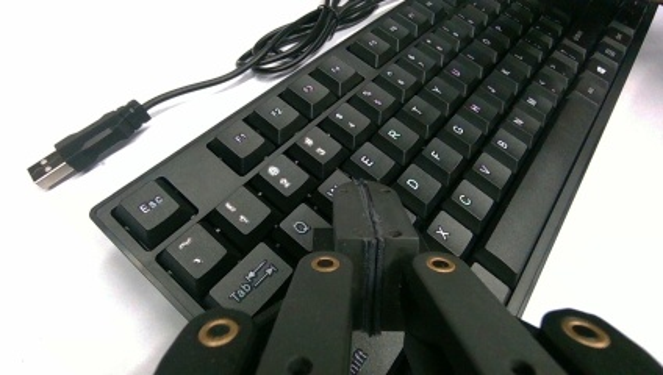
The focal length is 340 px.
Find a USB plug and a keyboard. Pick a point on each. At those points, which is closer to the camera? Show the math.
USB plug: at (91, 144), depth ≈ 12.8 cm
Keyboard: at (452, 105), depth ≈ 15.4 cm
Depths: 12.8 < 15.4
Answer: USB plug
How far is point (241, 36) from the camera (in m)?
0.188
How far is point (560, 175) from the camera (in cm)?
14.4
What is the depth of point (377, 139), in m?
0.138
